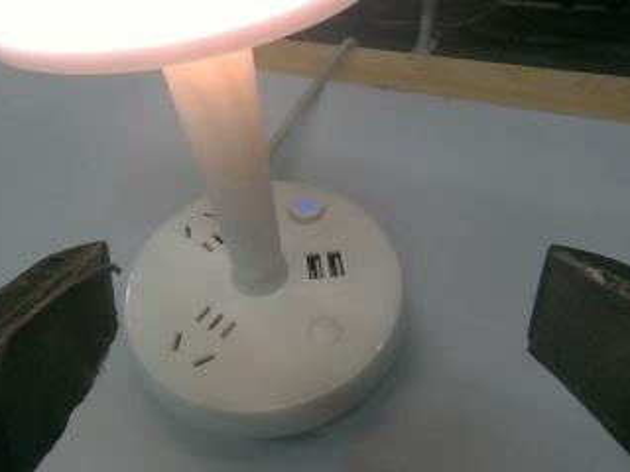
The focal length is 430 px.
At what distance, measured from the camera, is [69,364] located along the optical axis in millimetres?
69

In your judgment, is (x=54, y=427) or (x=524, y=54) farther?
(x=524, y=54)

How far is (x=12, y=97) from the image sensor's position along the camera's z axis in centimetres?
34.2

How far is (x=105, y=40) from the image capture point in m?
0.067

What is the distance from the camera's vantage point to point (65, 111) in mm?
322

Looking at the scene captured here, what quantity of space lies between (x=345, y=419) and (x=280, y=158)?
0.539 ft

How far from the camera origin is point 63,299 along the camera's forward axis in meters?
0.067

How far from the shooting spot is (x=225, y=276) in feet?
0.577

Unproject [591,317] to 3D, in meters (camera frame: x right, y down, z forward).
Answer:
(0.048, 0.014, 0.078)

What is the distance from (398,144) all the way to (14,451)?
25.7 cm

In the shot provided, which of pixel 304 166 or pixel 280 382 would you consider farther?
pixel 304 166

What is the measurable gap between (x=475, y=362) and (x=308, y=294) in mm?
75

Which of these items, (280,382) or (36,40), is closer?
(36,40)

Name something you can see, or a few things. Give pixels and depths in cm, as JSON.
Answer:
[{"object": "plain round button", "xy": [323, 329], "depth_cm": 15.9}, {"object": "blue-lit button", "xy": [306, 209], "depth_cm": 19.7}]

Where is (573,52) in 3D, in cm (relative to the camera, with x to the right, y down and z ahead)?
(88.6, -63.5, 154.8)

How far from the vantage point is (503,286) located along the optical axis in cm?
20.7

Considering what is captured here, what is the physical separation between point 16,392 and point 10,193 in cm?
26.1

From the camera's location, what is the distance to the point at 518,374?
178mm
